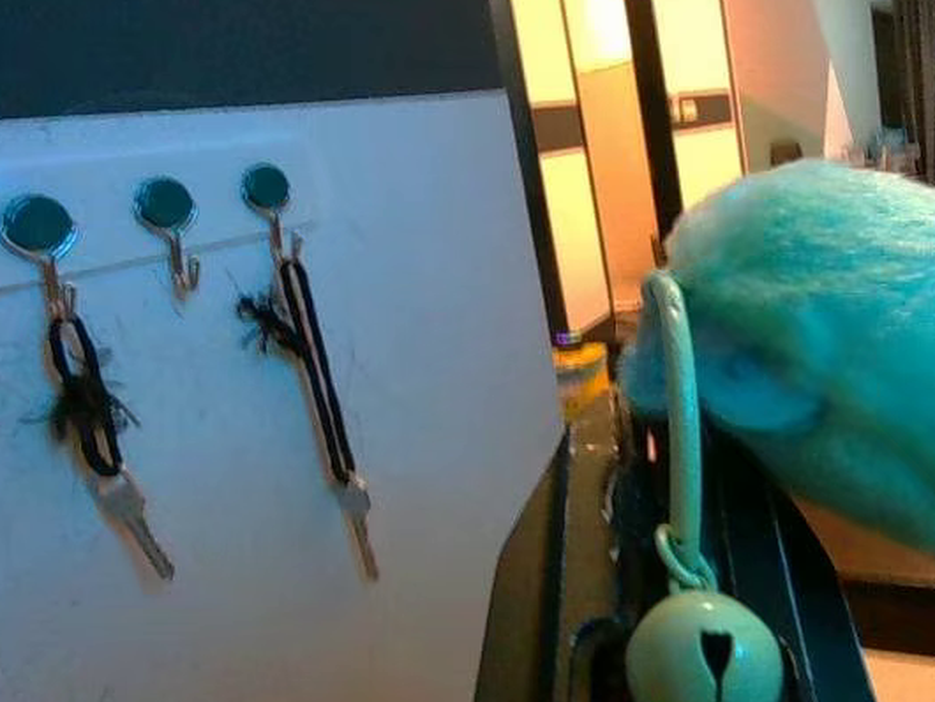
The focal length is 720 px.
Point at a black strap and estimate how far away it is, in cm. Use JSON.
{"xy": [85, 385], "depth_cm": 23.7}
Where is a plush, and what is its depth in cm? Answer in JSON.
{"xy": [900, 341], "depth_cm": 8.0}
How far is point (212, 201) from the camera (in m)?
0.280
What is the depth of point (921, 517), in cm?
7.7
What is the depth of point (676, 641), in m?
0.063
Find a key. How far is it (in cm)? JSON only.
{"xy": [120, 496], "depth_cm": 24.5}
